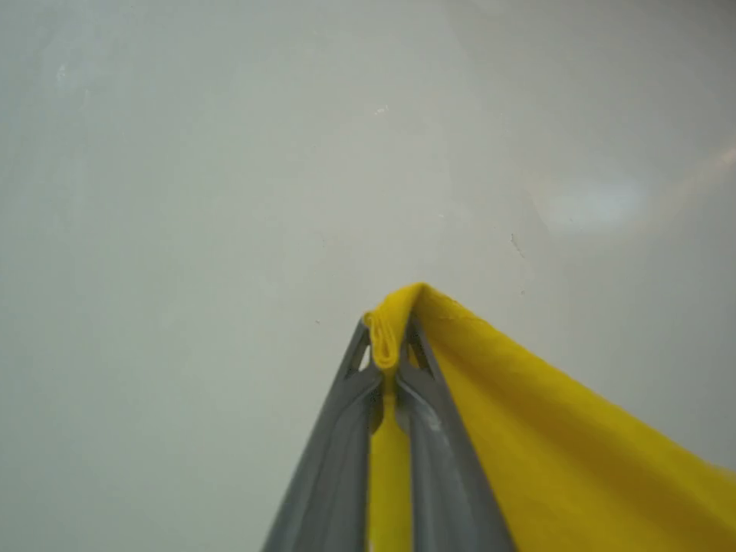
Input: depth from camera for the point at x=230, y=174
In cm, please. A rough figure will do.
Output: Approximately 35 cm.
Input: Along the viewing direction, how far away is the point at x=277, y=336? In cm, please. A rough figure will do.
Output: It's roughly 32 cm from the lens.
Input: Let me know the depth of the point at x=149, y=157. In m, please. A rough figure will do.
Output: I'd say 0.36 m.
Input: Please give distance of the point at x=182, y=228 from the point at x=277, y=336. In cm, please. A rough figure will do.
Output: The distance is about 12 cm.
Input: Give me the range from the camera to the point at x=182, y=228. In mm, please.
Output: I'd say 333 mm.
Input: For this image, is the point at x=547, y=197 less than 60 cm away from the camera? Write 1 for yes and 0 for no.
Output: 1
